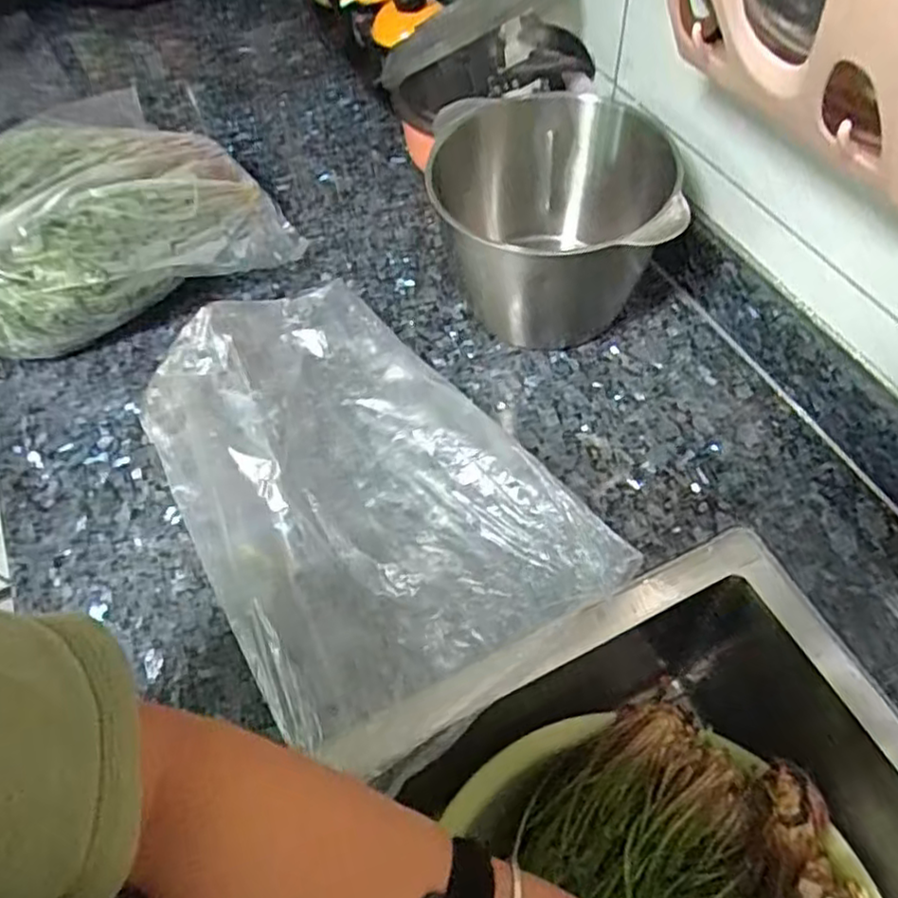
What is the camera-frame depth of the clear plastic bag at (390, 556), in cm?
49.0
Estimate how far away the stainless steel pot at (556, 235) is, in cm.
55.5
